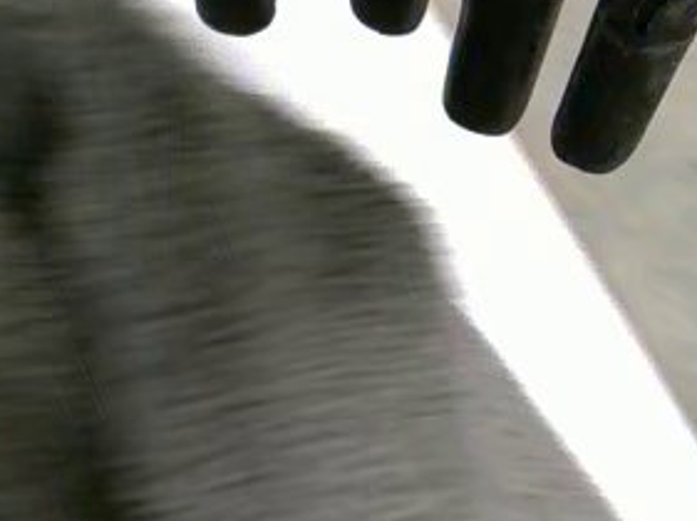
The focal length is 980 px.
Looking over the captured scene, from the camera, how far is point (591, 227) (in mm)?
780

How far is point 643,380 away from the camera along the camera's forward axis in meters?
0.688

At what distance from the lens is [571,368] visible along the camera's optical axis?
59.5cm

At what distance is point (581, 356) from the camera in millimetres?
622

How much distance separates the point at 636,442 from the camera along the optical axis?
1.966ft

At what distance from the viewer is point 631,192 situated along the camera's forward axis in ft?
2.526

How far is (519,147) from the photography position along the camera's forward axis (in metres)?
0.824

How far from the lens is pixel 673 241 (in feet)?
2.442

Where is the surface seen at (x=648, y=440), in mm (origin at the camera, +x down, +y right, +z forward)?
(110, 180, 615)

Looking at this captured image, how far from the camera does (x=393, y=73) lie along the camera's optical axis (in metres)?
0.692
